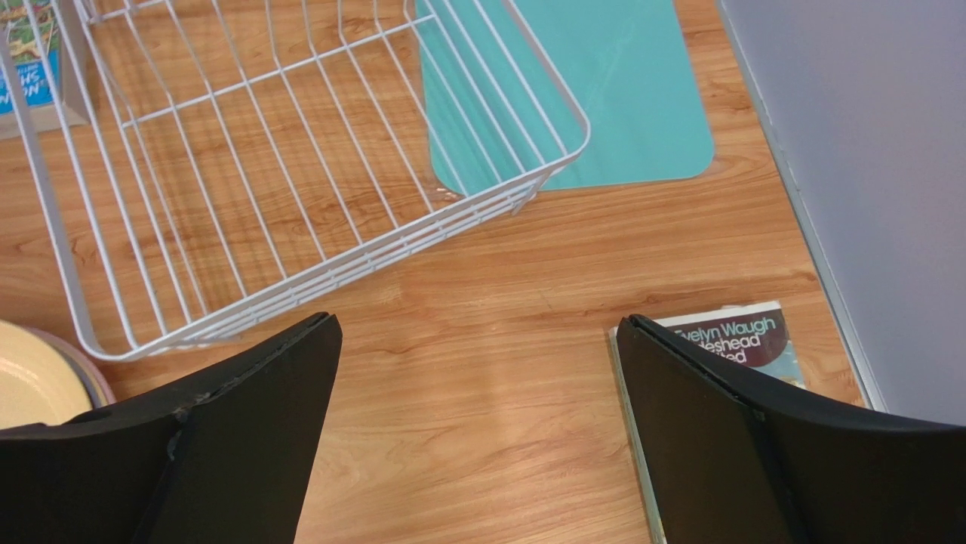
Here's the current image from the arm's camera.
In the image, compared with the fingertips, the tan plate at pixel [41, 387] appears lower.
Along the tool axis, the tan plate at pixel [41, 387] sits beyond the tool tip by 0.062 m.
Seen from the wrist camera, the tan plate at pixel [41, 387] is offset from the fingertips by 0.291 m left.
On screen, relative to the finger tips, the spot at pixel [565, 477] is lower.
